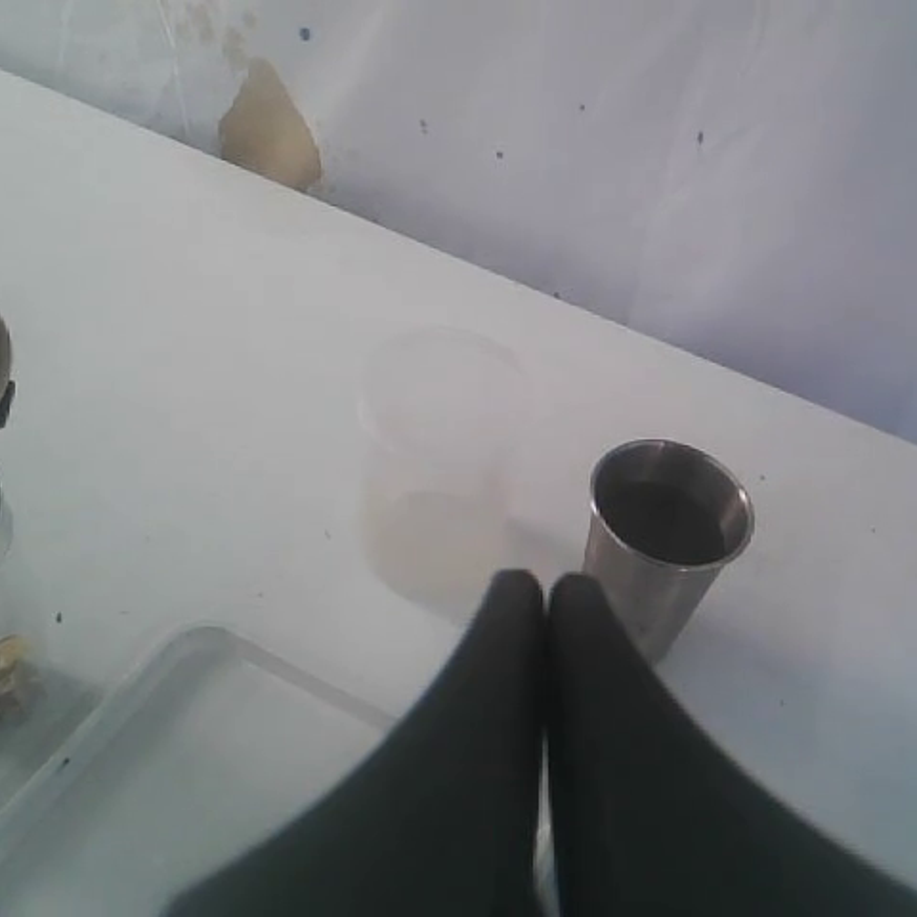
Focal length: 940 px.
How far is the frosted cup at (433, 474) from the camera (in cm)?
58.3
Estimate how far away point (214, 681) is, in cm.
52.2
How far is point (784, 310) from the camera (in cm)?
79.0
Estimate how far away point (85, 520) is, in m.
0.590
